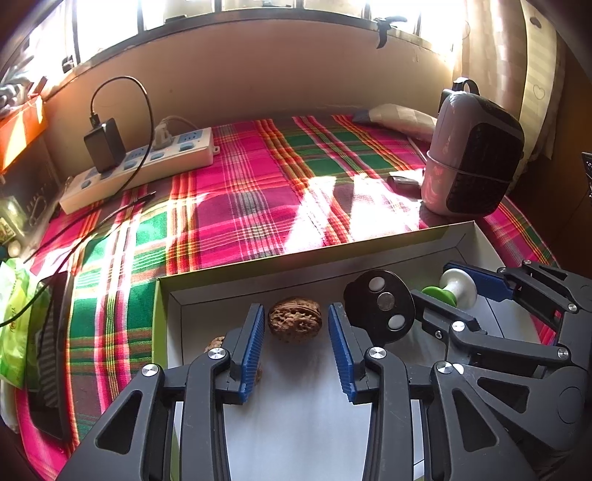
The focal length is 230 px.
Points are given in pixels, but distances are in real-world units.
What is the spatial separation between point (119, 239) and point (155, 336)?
144 millimetres

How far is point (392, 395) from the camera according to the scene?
5.5 centimetres

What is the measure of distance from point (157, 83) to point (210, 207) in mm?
295

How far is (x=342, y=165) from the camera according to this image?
0.831 ft

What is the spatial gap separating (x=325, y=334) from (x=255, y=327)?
0.171ft

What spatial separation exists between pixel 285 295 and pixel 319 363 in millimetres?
49

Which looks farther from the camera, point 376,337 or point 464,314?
point 376,337

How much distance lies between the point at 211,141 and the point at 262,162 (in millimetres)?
82

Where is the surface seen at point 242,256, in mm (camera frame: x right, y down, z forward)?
(-39, 4, 166)

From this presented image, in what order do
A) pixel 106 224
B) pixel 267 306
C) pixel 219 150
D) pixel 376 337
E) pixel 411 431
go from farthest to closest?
1. pixel 219 150
2. pixel 106 224
3. pixel 267 306
4. pixel 376 337
5. pixel 411 431

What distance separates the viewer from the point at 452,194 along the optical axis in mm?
171

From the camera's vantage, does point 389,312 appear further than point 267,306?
No

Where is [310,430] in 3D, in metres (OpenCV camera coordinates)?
(0.008, 0.097, 0.096)

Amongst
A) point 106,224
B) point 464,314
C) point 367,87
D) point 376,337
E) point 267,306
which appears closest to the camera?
point 464,314

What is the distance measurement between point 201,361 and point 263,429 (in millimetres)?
64

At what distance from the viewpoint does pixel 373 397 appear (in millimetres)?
64

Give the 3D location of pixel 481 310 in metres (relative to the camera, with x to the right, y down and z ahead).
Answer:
(0.153, 0.049, 0.137)

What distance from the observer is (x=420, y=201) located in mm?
215

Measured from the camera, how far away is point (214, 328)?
0.130 metres

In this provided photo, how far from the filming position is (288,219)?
0.193 metres

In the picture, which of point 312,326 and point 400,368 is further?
point 312,326

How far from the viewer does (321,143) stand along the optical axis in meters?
0.291

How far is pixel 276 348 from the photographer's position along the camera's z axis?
0.125 m
